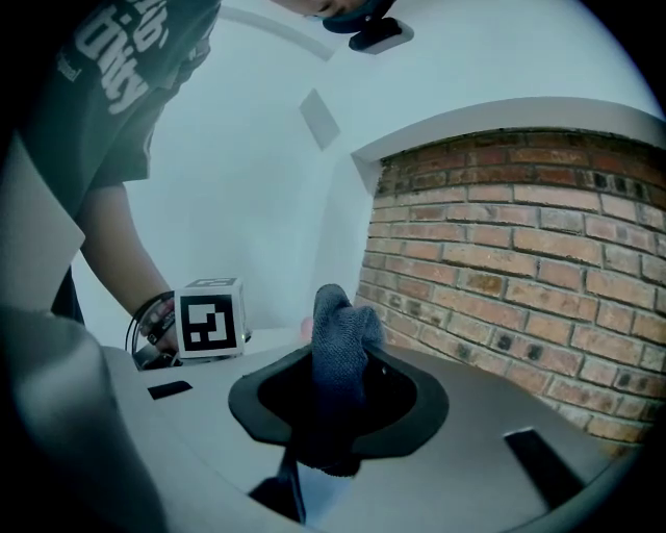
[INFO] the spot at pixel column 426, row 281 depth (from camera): 42cm
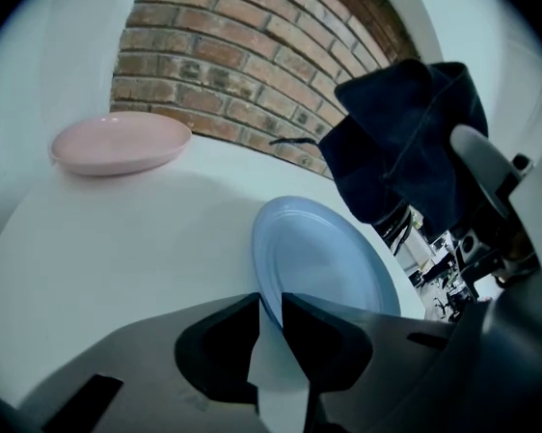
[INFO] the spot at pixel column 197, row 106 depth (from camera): 29cm
